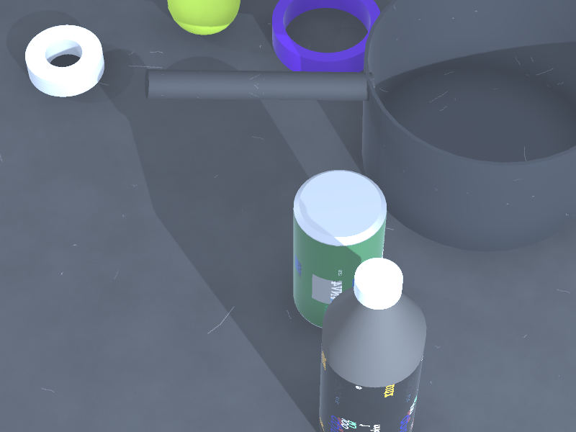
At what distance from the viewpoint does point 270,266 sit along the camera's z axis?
3.684ft

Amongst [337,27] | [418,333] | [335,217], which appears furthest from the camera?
[337,27]

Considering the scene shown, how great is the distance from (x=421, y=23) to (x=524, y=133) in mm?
127

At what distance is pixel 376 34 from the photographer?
1.126 m

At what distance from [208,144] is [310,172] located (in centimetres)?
9.0

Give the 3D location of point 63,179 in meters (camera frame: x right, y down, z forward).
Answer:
(-0.184, -0.030, 1.173)

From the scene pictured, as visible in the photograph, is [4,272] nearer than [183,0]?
Yes

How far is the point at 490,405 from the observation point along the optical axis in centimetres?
105.1

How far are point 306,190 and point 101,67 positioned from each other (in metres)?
0.299

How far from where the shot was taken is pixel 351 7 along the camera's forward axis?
1.274 metres

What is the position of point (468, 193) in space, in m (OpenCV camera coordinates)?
(0.135, -0.017, 1.069)

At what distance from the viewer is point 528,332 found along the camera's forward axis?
108.7cm

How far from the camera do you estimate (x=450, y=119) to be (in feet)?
3.950

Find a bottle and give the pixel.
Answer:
(371,353)

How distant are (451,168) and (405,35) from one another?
171 millimetres

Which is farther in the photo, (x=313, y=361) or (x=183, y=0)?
(x=183, y=0)

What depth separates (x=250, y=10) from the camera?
1.284 m

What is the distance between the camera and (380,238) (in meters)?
1.014
